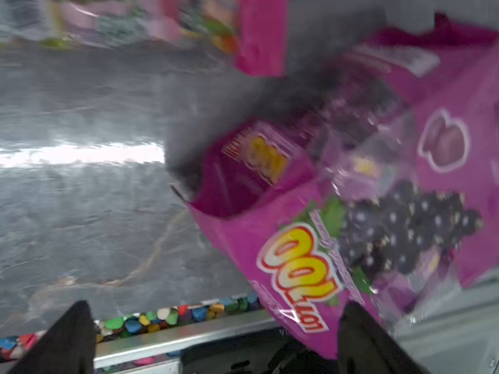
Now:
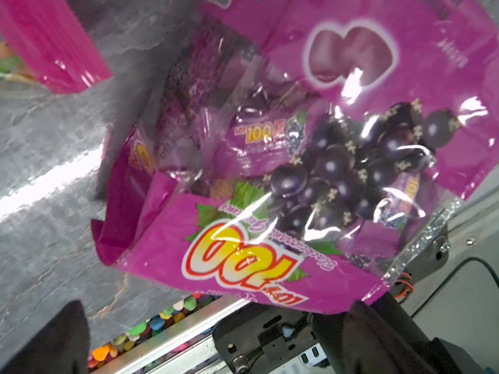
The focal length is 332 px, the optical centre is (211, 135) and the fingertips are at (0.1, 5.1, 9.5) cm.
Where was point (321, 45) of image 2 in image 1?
[436, 125]
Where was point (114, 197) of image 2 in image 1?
[206, 173]
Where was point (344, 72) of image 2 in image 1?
[432, 150]
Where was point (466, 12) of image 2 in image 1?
out of view
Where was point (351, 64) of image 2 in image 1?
[437, 147]
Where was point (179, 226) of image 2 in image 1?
[284, 212]
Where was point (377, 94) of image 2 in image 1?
[443, 177]
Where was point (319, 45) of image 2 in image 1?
[435, 125]
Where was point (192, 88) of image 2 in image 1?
[325, 113]
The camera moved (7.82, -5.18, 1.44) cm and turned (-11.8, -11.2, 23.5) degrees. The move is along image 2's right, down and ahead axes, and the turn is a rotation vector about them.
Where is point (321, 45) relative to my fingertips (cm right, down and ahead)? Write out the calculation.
In image 1: (436, 125)
Lens distortion: small
Corrected for the turn = (436, 125) rotated by (11.8, 11.2, -23.5) degrees = (519, -79)
Parallax in x = 519 - 321 = 198 px
Pixels from centre = 519 - 211 = 308 px
Depth = (focal length × move right - pixels from centre × move ahead) / parallax = (332 × 7.82 - 308 × 1.44) / 198 = (2596.24 - 443.52) / 198 = 2152.72 / 198 = 10.9 cm
Right of the camera ≈ 3.6 cm
Down from the camera ≈ -2.7 cm
Offset = (right, down, depth) - fingertips = (3.6, -2.7, 10.9) - (0.1, 5.1, 9.5) = (3.5, -7.8, 1.4) cm
Would closing now pinch that exact spot? no
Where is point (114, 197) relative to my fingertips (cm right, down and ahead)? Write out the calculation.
In image 1: (206, 173)
Lens distortion: small
Corrected for the turn = (206, 173) rotated by (11.8, 11.2, -23.5) degrees = (272, 92)
Parallax in x = 272 - 114 = 158 px
Pixels from centre = 272 - 211 = 61 px
Depth = (focal length × move right - pixels from centre × move ahead) / parallax = (332 × 7.82 - 61 × 1.44) / 158 = (2596.24 - 87.84) / 158 = 2508.4 / 158 = 15.9 cm
Right of the camera ≈ -4.7 cm
Down from the camera ≈ 2.8 cm
Offset = (right, down, depth) - fingertips = (-4.7, 2.8, 15.9) - (0.1, 5.1, 9.5) = (-4.8, -2.3, 6.4) cm
Would closing now pinch that exact spot? no
